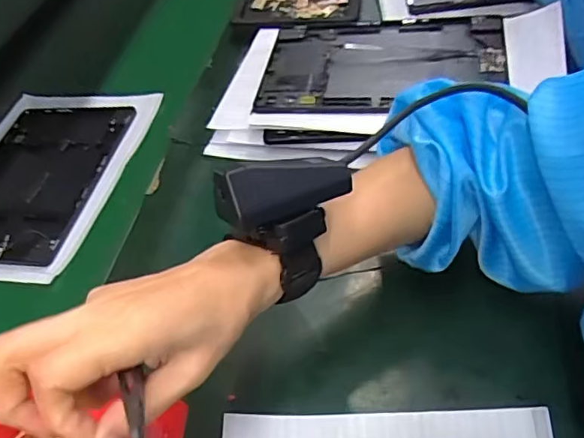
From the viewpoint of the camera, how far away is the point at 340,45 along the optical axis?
59.4 centimetres

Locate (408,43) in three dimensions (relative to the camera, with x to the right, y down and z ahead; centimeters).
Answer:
(11.9, -17.9, 59.2)

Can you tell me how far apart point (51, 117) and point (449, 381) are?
0.545 meters

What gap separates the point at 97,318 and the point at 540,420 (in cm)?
26.8

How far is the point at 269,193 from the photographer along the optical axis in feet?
0.895

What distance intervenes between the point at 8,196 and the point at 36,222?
0.056 m

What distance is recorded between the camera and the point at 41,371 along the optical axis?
0.687ft

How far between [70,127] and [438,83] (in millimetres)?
446

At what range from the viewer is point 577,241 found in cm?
28.5

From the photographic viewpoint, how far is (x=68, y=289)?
0.464 m

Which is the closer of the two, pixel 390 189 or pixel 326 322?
pixel 390 189

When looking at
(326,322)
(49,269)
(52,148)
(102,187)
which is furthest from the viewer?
(52,148)

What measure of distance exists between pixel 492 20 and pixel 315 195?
1.350 ft

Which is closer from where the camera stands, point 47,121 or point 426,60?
point 426,60

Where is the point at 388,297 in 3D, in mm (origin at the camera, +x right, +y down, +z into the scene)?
(76, 64, 424)

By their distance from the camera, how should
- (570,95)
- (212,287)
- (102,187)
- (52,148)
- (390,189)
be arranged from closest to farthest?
(212,287) < (570,95) < (390,189) < (102,187) < (52,148)

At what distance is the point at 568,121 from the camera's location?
0.285 m

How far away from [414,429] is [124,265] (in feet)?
0.925

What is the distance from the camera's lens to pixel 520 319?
1.217 ft

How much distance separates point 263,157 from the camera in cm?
53.3

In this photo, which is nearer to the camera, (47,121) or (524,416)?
(524,416)

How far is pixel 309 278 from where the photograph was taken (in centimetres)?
30.8

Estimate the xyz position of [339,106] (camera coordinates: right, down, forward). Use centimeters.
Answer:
(4.4, -10.5, 53.5)
